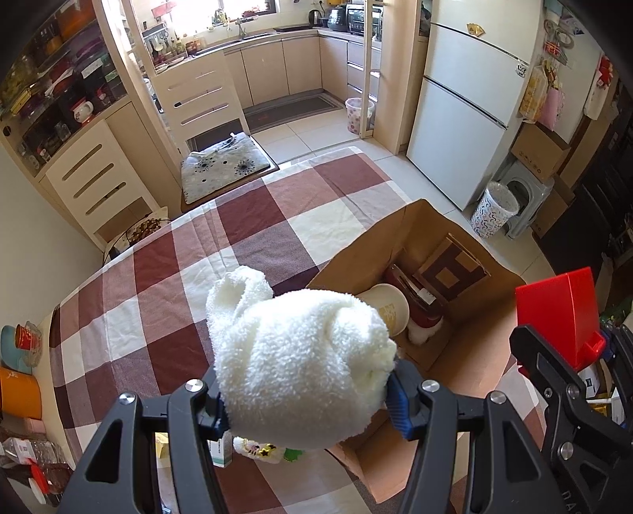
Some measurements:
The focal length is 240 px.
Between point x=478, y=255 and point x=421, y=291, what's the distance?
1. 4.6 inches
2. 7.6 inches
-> 1.
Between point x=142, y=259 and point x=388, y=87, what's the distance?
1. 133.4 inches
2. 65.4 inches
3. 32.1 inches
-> 2.
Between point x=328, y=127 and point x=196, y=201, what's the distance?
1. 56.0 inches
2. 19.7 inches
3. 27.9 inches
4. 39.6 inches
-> 1.
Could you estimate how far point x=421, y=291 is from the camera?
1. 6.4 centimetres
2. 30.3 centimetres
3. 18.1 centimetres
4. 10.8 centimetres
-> 2.
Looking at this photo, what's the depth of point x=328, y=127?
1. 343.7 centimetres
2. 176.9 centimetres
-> 2.
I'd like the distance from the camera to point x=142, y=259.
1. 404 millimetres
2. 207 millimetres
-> 1.
